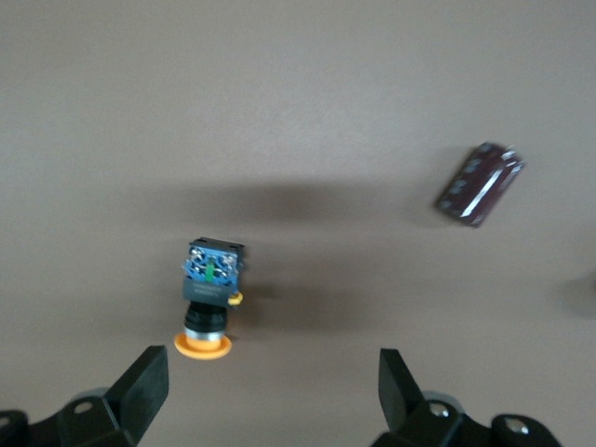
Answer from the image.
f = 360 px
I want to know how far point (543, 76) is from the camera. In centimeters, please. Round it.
24 centimeters
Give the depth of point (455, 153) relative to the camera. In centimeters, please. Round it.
25 centimeters
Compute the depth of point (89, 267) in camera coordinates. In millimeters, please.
266 millimeters
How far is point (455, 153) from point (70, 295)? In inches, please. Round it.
12 inches
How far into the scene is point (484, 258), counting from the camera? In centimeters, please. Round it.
26 centimeters
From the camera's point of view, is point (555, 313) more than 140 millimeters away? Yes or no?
Yes
